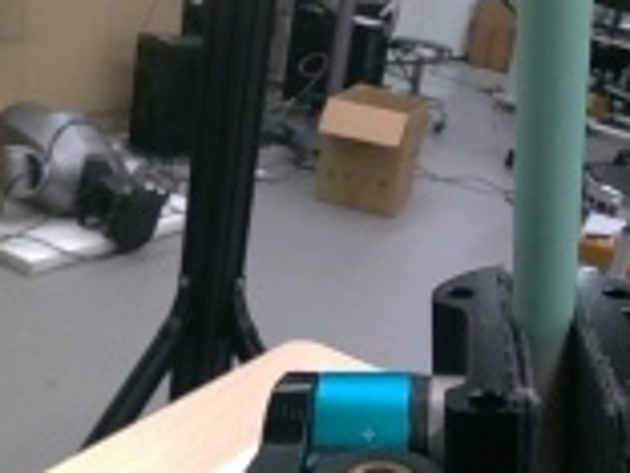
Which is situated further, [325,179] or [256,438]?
[325,179]

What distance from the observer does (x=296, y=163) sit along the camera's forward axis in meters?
3.495

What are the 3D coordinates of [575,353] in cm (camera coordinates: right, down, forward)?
(2.7, 1.2, 8.9)

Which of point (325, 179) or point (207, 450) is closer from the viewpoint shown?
point (207, 450)

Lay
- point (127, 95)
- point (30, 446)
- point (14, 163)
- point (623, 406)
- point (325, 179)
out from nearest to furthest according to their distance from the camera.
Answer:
point (623, 406) < point (30, 446) < point (14, 163) < point (325, 179) < point (127, 95)

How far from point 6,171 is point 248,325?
1.231 m

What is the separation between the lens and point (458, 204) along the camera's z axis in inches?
130.48

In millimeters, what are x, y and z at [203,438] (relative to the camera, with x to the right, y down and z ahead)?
(-72, 134, 590)

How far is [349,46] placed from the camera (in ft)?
12.005

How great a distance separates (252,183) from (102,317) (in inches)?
31.20

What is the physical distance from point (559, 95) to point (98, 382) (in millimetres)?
1849

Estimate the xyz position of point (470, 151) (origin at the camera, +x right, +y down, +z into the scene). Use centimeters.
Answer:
(71.9, -38.6, 398.9)

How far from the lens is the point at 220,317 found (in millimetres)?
1464

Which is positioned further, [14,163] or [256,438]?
[14,163]

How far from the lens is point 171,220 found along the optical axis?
272.0 cm

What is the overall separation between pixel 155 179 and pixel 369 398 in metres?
2.569

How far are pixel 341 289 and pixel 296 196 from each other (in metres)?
0.753

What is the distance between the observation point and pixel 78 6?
3089 mm

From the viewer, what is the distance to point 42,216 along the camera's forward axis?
2.511 m

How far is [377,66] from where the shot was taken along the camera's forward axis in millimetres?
3803

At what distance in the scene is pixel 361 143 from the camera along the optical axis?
300.5 centimetres

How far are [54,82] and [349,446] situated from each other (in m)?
3.161

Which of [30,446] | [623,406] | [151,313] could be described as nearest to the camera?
[623,406]
